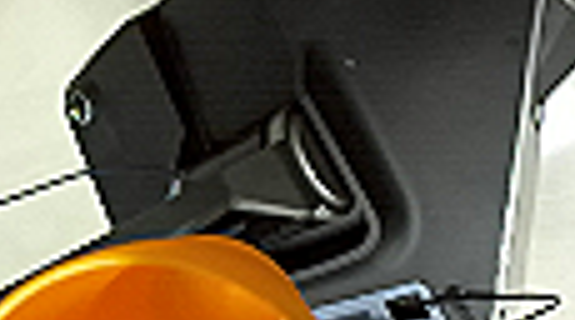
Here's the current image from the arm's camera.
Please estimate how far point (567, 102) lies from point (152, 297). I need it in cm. about 67.0 cm
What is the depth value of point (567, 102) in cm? about 66.2 cm
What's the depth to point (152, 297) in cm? about 17.0 cm
